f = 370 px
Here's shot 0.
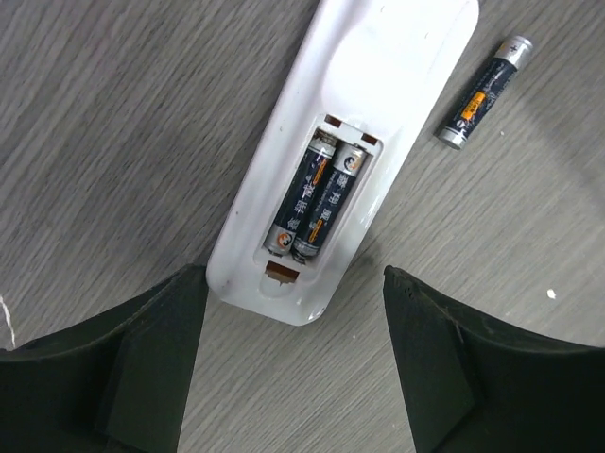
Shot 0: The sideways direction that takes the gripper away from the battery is left.
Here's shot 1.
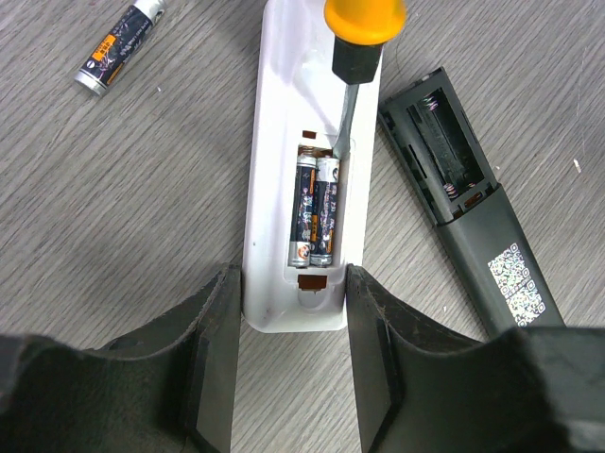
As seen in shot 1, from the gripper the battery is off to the left.
